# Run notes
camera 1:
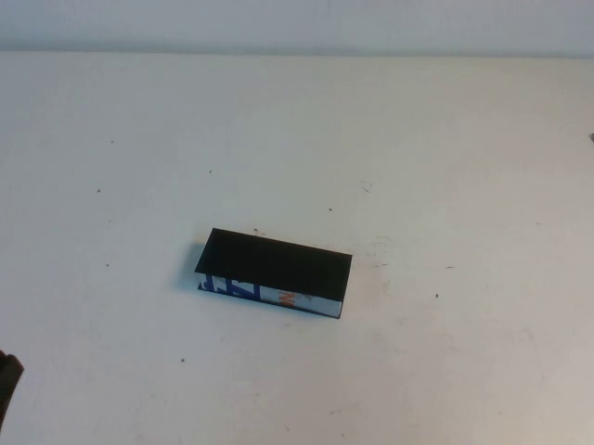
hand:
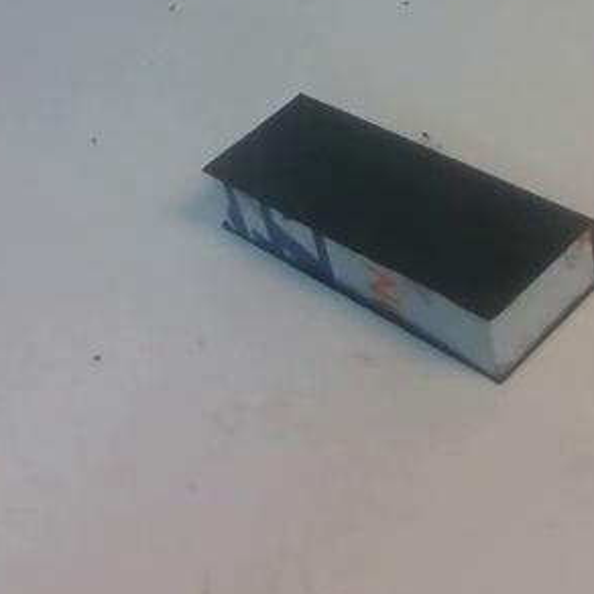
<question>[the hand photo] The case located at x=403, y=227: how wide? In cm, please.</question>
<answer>7.4</answer>
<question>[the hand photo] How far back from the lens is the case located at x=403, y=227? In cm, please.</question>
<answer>51.1</answer>
